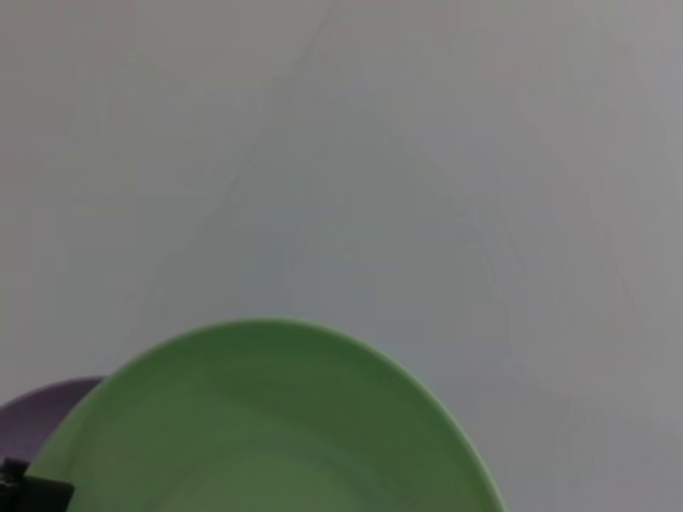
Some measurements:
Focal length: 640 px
Prompt: Give an estimate of the distance between the spot at pixel 239,291 and the spot at pixel 553,159. Measure in cm.
Response: 32.6 cm

Prompt: Give an estimate of the distance between the spot at pixel 473,40 and the spot at pixel 467,253. Measure in cm.
Response: 24.0 cm

Prompt: Give an estimate of the distance between the spot at pixel 352,321 and the spot at pixel 450,45. Measure in cm.
Response: 31.5 cm

Prompt: How much distance separates the camera from the spot at pixel 352,321 (cm)?
Response: 59.3 cm

Prompt: distance camera the spot at pixel 239,291
Measure in cm.
Response: 61.9 cm

Prompt: camera to the spot at pixel 450,45 distance pls
Measure in cm.
Response: 68.5 cm

Prompt: Need depth of the spot at pixel 660,350 from the camera. Measure in cm.
Response: 54.3 cm

Prompt: Please report the distance between the lens and the spot at pixel 473,40. Measure in cm.
Response: 68.3 cm

